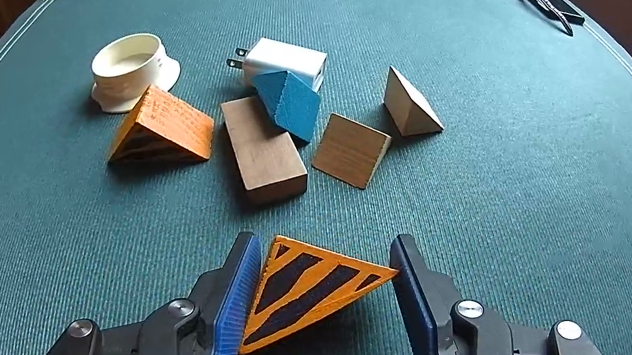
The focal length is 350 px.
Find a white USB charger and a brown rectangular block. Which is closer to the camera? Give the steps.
White USB charger: at (266, 56), depth ≈ 19.2 cm
Brown rectangular block: at (272, 171), depth ≈ 15.1 cm
Depths: 15.1 < 19.2
Answer: brown rectangular block
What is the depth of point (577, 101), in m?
0.226
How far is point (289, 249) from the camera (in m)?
0.108
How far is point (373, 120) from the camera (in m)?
0.195
